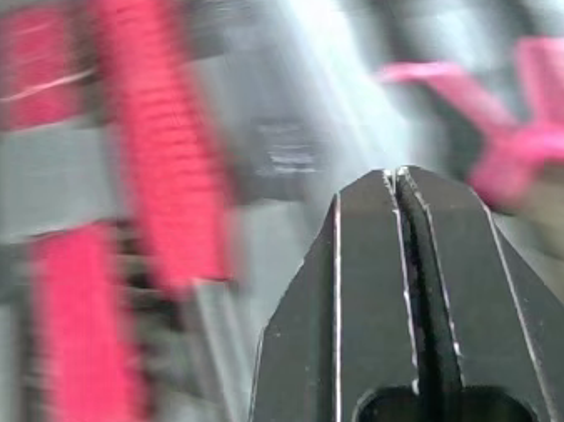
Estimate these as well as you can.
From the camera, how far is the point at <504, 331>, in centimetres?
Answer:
Estimated at 6.2 centimetres.
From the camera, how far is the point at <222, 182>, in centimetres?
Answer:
Estimated at 16.3 centimetres.
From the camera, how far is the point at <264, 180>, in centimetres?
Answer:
Estimated at 16.5 centimetres.
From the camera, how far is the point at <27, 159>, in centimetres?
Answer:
Estimated at 16.5 centimetres.
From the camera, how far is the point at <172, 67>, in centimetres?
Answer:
Estimated at 17.9 centimetres.
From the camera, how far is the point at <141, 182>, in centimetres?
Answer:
Estimated at 16.0 centimetres.
